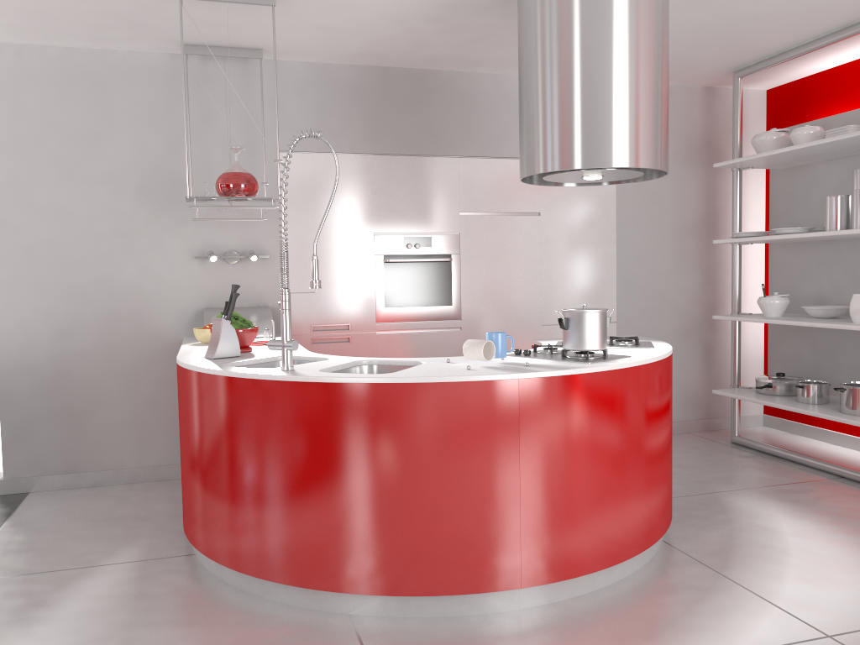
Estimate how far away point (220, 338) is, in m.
3.32
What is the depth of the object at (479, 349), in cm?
288.9
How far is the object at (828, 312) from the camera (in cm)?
457.2
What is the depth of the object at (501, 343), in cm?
299.3
